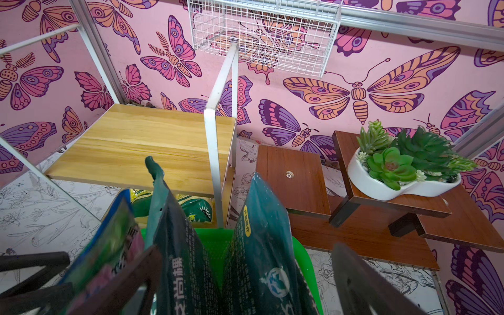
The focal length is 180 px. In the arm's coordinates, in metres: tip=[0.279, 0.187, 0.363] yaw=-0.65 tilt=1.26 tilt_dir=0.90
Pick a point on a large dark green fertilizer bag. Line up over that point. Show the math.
Large dark green fertilizer bag: pixel (264, 287)
Spot straight below the gripper: (240, 295)
Gap right in the image ≈ 0.019 m
Gap up in the image ≈ 0.001 m
Image right, in the arm's axes = (cos(yaw), sin(yaw)) = (cos(-0.65), sin(-0.65)) = (0.796, -0.605)
Image up, in the arm's axes = (-sin(yaw), cos(yaw)) = (0.605, 0.796)
Move = gap right × image right + gap up × image up = 0.019 × (0.796, -0.605) + 0.001 × (0.605, 0.796) = (0.016, -0.011) m
Goal = tip + move = (0.279, 0.187) + (0.016, -0.011) = (0.295, 0.176) m
Length of the move = √(0.016² + (-0.011)²) = 0.019 m
Lined up already (within 0.02 m)? 0.019 < 0.02, so yes
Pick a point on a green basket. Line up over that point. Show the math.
Green basket: pixel (216, 239)
Spot straight below the gripper: (240, 295)
Gap right in the image ≈ -0.047 m
Gap up in the image ≈ 0.113 m
Image right, in the arm's axes = (cos(yaw), sin(yaw)) = (cos(-0.65), sin(-0.65)) = (0.796, -0.605)
Image up, in the arm's axes = (-sin(yaw), cos(yaw)) = (0.605, 0.796)
Move = gap right × image right + gap up × image up = -0.047 × (0.796, -0.605) + 0.113 × (0.605, 0.796) = (0.031, 0.118) m
Goal = tip + move = (0.279, 0.187) + (0.031, 0.118) = (0.310, 0.305) m
Length of the move = √(0.031² + 0.118²) = 0.122 m
Lined up already (within 0.02 m)? 0.122 ≥ 0.02, so no
